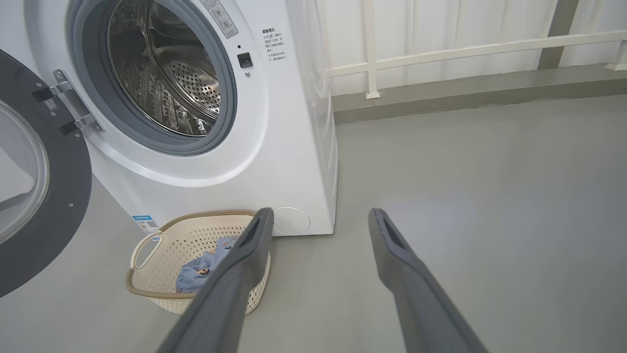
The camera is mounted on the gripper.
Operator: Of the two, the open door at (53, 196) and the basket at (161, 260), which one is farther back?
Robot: the basket
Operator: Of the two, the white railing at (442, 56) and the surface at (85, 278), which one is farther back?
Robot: the white railing at (442, 56)
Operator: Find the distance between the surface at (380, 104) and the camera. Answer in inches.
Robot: 44.0 inches
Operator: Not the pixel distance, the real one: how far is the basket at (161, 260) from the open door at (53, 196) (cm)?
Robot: 24.2 centimeters
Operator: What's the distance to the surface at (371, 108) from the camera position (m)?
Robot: 1.127 meters
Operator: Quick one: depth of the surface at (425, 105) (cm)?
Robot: 109.1 centimeters
